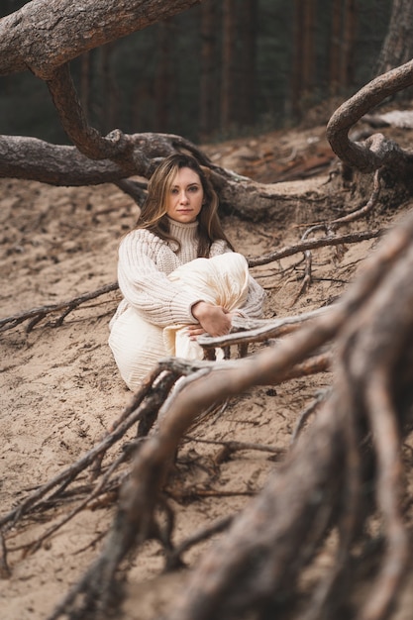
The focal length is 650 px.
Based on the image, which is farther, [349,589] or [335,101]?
[335,101]

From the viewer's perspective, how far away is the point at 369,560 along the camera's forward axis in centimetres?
142

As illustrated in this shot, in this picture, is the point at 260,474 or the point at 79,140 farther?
the point at 79,140

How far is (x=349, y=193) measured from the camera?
4500mm

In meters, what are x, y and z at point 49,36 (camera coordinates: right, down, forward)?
(-0.74, -1.28, 3.05)

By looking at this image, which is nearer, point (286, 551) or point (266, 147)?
point (286, 551)

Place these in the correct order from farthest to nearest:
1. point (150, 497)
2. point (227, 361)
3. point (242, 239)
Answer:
point (242, 239)
point (227, 361)
point (150, 497)

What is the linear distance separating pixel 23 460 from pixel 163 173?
1683mm

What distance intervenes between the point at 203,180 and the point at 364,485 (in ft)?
8.21

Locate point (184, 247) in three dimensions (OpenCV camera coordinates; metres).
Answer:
(-0.12, -0.35, 3.63)

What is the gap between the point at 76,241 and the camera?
18.6ft

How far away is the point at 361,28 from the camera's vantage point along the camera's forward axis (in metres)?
14.3

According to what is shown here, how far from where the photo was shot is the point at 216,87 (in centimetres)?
1572

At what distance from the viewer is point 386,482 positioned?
1.14m

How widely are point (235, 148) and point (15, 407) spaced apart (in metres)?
4.72

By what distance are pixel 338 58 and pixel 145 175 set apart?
29.5ft

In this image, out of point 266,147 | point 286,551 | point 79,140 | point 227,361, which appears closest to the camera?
point 286,551

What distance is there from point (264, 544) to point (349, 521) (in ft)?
0.58

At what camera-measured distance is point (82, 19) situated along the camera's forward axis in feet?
9.83

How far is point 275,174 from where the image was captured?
5.72 metres

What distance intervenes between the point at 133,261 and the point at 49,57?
1038mm

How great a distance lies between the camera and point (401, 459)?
2.11 meters

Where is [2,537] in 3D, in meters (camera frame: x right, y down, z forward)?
(-0.65, 0.73, 2.09)
